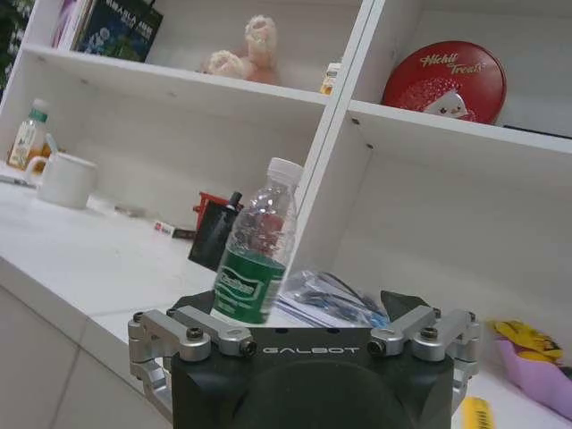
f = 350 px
Q1. Not the pixel distance, the real one: how far is point (x=305, y=133) from point (x=222, y=90)?
A1. 8.6 inches

Q2. Identify the one closer to the camera: point (x=222, y=90) or point (x=352, y=73).
A2. point (x=352, y=73)

Q3. For this image, is point (x=305, y=133) less than 70 inches away from the camera?
A3. yes

